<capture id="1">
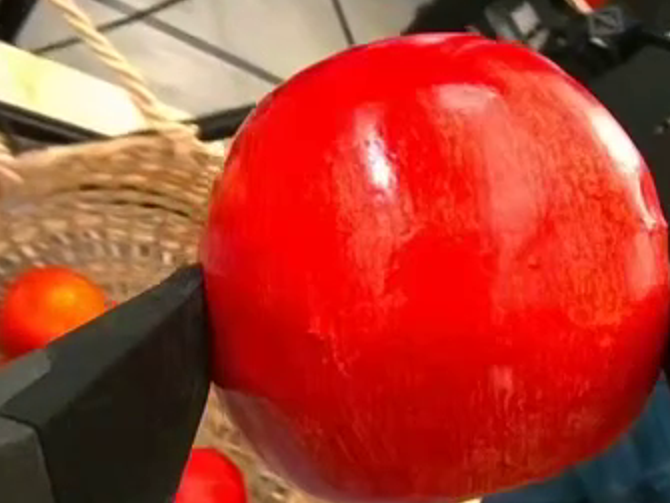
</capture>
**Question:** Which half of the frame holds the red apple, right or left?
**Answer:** right

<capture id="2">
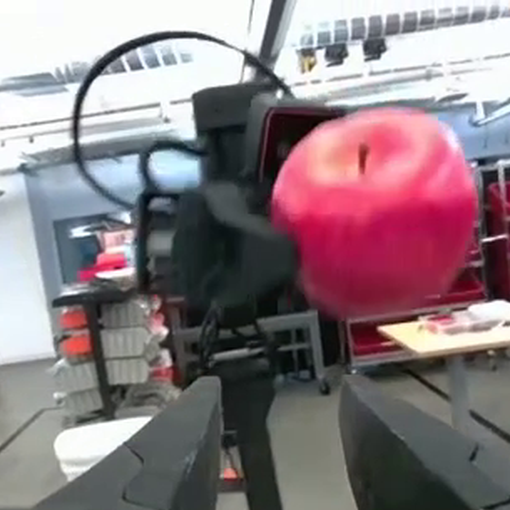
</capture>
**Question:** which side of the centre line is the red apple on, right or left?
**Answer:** right

